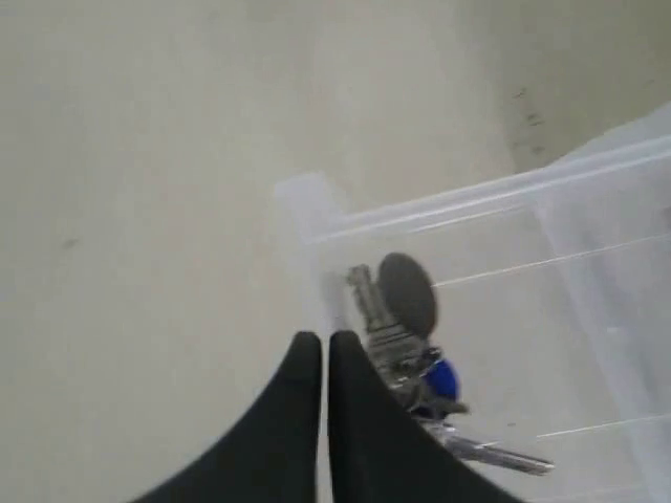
How far does the camera sit from the spot at pixel column 407, row 237 in cm? Format: JSON
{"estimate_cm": 36.9}
Let me know the depth of the spot at pixel column 529, row 269. Give it in cm. Format: JSON
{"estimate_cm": 36.7}
Distance, the spot at pixel column 202, row 406 to the spot at pixel column 592, row 463 in cm? Format: JSON
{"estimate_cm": 26.1}
So how far away from us is the spot at pixel column 557, row 400 in this picture in cm? Format: JSON
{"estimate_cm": 35.0}
What's the z-distance of the spot at pixel column 571, row 456 from the camera in cm? Format: JSON
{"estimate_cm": 34.4}
Estimate the distance from the camera to the spot at pixel column 202, row 406. Give it in cm. Format: JSON
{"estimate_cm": 34.6}
What's the spatial distance between the spot at pixel column 492, row 97 and the spot at pixel column 571, row 456 in cm? Format: JSON
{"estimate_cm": 25.6}
